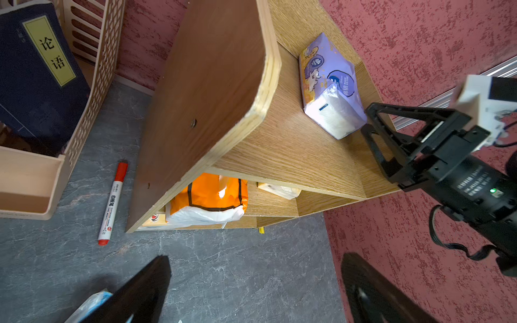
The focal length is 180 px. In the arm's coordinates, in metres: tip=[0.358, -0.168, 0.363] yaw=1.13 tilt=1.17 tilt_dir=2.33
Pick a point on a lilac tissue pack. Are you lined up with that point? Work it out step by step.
Lilac tissue pack: pixel (332, 105)
Spot straight below the gripper: (129, 277)
Error right in the image ≈ 0.136 m
Error up in the image ≈ 0.196 m
Image right, in the arm's axes = (cos(yaw), sin(yaw)) = (cos(1.13), sin(1.13)) = (0.427, 0.904)
Image up, in the arm's axes = (-sin(yaw), cos(yaw)) = (-0.904, 0.427)
Move = error right × image right + error up × image up = 0.136 × (0.427, 0.904) + 0.196 × (-0.904, 0.427) = (-0.119, 0.207) m
New position = tip + move = (0.358, -0.168) + (-0.119, 0.207) = (0.239, 0.039) m
Length of the move = √((-0.119)² + 0.207²) = 0.239 m
Lined up (within 0.02 m)? 0.239 ≥ 0.02, so no
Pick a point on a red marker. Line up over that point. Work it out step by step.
Red marker: pixel (105, 233)
Spot straight below the gripper: (129, 277)
Error right in the image ≈ -0.059 m
Error up in the image ≈ 0.060 m
Image right, in the arm's axes = (cos(yaw), sin(yaw)) = (cos(1.13), sin(1.13)) = (0.427, 0.904)
Image up, in the arm's axes = (-sin(yaw), cos(yaw)) = (-0.904, 0.427)
Move = error right × image right + error up × image up = -0.059 × (0.427, 0.904) + 0.060 × (-0.904, 0.427) = (-0.079, -0.028) m
New position = tip + move = (0.358, -0.168) + (-0.079, -0.028) = (0.279, -0.196) m
Length of the move = √((-0.079)² + (-0.028)²) = 0.084 m
Already lined up (within 0.02 m)? 0.084 ≥ 0.02, so no
